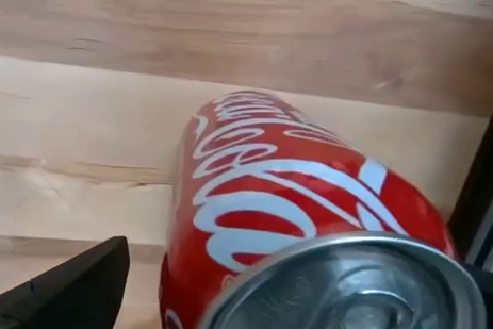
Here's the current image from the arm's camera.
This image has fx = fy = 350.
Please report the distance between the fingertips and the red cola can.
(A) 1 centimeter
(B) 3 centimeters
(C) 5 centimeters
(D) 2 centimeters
C
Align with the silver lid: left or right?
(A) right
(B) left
A
